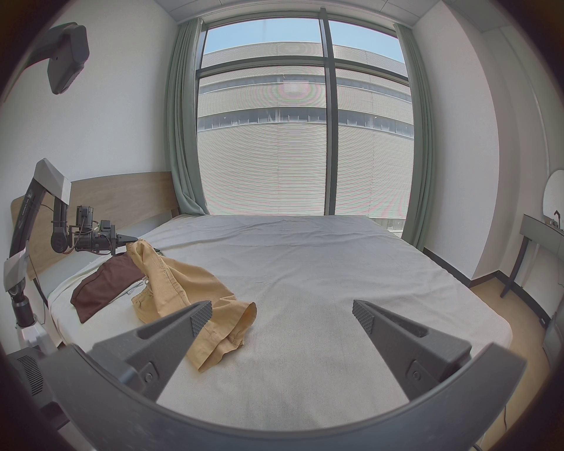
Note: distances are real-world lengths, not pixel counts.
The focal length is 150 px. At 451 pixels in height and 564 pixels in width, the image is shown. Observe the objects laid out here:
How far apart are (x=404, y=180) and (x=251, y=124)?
67.76 inches

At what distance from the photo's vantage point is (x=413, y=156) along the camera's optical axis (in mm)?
1198

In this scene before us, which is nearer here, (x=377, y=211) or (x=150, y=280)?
(x=150, y=280)

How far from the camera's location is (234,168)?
144.5cm

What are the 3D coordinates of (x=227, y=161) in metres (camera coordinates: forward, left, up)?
(1.422, 0.544, 0.643)

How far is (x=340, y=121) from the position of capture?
48.48 inches

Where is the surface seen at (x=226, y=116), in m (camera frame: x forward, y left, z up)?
(1.291, 0.559, 1.106)

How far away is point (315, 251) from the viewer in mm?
755

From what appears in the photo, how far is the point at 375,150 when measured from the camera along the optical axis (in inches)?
50.79

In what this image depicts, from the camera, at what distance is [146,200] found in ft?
3.391

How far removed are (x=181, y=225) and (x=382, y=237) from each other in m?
1.559

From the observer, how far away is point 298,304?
42.3 cm

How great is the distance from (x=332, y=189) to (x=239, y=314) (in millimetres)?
1356

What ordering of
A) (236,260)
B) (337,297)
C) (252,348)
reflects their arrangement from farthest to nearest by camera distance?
1. (236,260)
2. (337,297)
3. (252,348)

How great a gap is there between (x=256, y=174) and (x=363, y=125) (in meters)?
1.196

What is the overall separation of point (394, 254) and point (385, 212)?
98.9 centimetres

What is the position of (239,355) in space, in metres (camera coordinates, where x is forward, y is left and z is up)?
(0.273, 0.096, -0.294)

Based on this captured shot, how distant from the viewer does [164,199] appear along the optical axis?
1251 mm

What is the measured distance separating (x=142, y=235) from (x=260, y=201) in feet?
3.769

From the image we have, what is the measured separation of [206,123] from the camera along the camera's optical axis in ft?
4.262

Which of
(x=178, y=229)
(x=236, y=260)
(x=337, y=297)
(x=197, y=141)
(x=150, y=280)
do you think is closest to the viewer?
(x=150, y=280)

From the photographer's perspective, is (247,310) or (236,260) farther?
(236,260)

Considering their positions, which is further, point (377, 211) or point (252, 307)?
point (377, 211)
